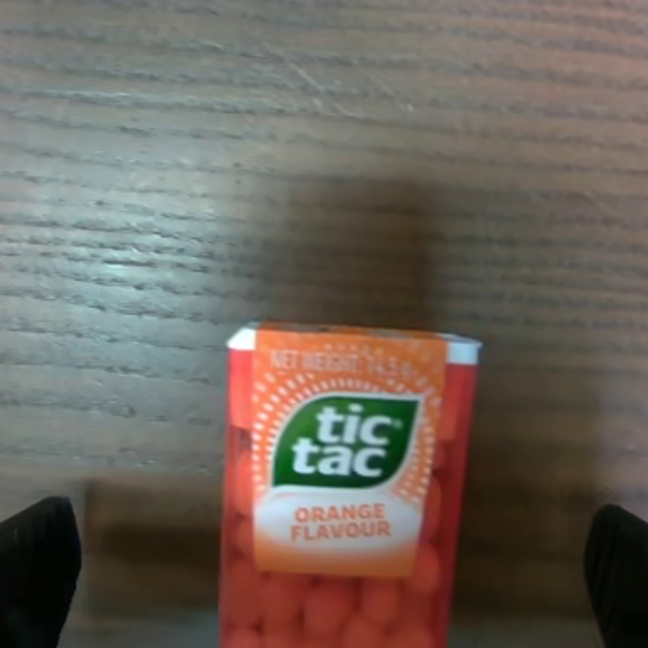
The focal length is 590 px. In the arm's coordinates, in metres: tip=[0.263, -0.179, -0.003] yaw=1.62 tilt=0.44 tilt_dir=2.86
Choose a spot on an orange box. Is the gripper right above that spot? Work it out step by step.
Orange box: at (342, 486)
Going straight down, the gripper lands at: (322, 541)
Gap right in the image ≈ 0.001 m
Gap up in the image ≈ 0.015 m
Image right, in the arm's axes = (cos(yaw), sin(yaw)) = (cos(1.62), sin(1.62)) = (-0.049, 0.999)
Image up, in the arm's axes = (-sin(yaw), cos(yaw)) = (-0.999, -0.049)
Move = gap right × image right + gap up × image up = 0.001 × (-0.049, 0.999) + 0.015 × (-0.999, -0.049) = (-0.015, 0.000) m
Goal = tip + move = (0.263, -0.179) + (-0.015, 0.000) = (0.248, -0.179) m
Distance to move = √((-0.015)² + 0.000²) = 0.015 m
Lined up (within 0.02 m)? 0.015 < 0.02, so yes
